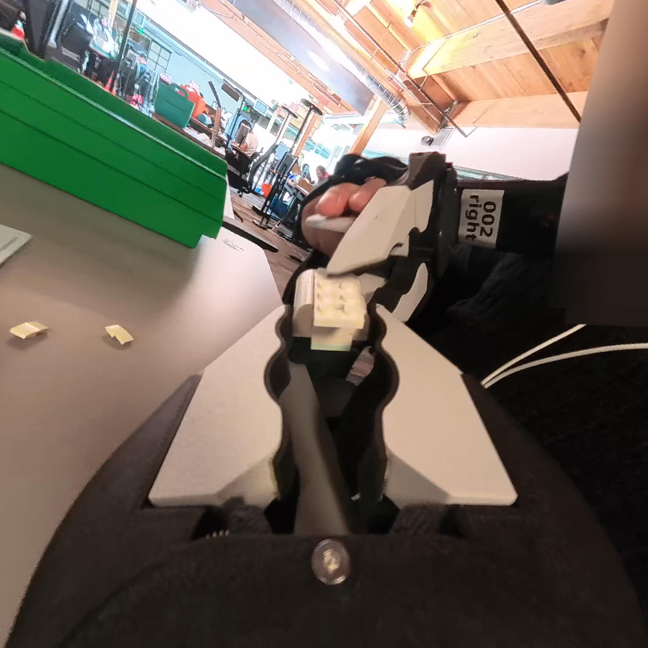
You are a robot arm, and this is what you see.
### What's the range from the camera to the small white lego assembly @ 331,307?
about 123mm

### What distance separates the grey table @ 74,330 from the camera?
about 216mm

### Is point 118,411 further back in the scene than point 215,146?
no

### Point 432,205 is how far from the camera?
about 197mm

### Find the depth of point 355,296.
about 130mm

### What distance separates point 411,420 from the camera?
about 78mm

